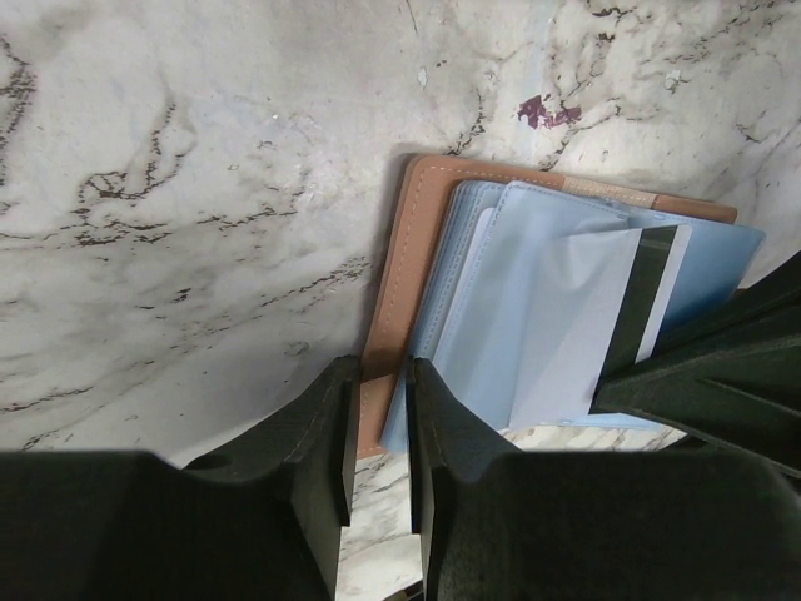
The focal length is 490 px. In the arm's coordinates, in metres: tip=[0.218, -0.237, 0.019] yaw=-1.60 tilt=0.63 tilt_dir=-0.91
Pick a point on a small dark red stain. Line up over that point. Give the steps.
Small dark red stain: at (532, 109)
Where the gripper would land: (375, 361)
Offset right in the picture ~ 0.054 m
Offset up in the picture ~ 0.071 m
Picture right, in the arm's axes = (cos(yaw), sin(yaw)) = (cos(-1.60), sin(-1.60)) = (-0.029, -1.000)
Picture up, in the arm's axes = (-sin(yaw), cos(yaw)) = (1.000, -0.029)
Move = offset right * picture right + offset up * picture up = 0.054 * (-0.029, -1.000) + 0.071 * (1.000, -0.029) = (0.069, -0.056) m
Goal = tip + move = (0.218, -0.237) + (0.069, -0.056) = (0.287, -0.293) m
Distance to move = sqrt(0.069**2 + (-0.056)**2) = 0.089 m
Lined up before moving (within 0.02 m)? 0.089 >= 0.02, so no
